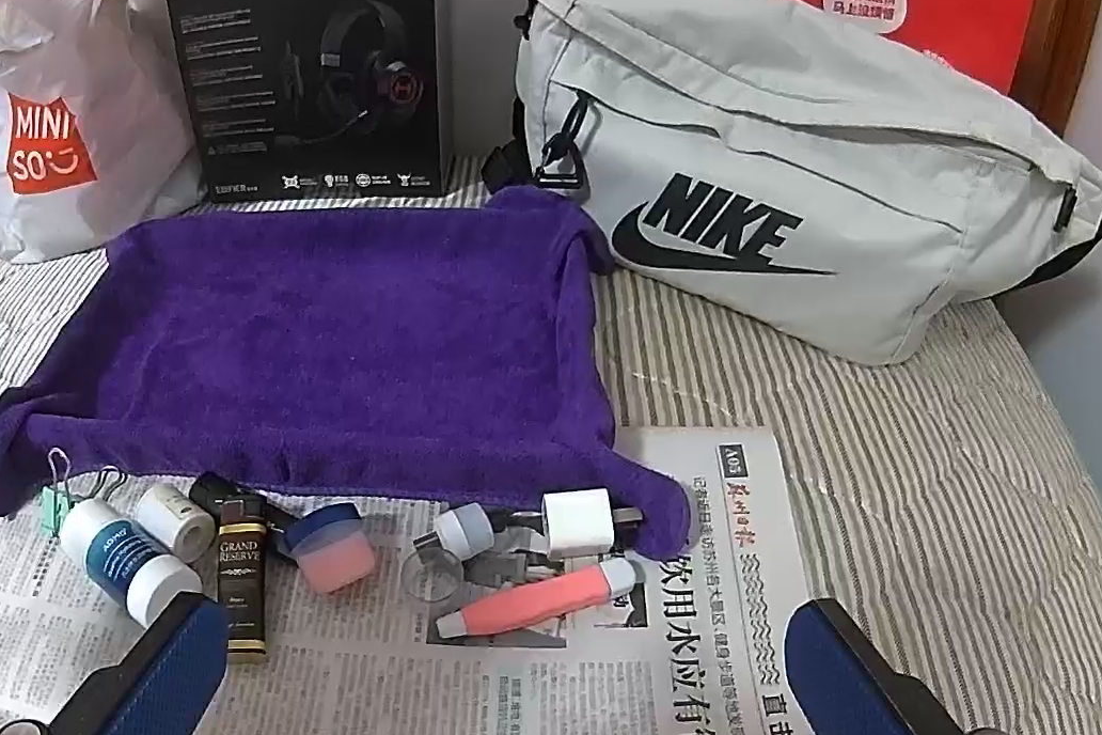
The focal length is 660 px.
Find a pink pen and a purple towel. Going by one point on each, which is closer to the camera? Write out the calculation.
Pink pen: pixel (532, 603), depth ≈ 27.1 cm
Purple towel: pixel (300, 353), depth ≈ 38.4 cm
Depths: 27.1 < 38.4
Closer to the camera: pink pen
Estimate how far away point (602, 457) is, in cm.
28.8
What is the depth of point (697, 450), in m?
0.332
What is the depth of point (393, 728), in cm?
24.1
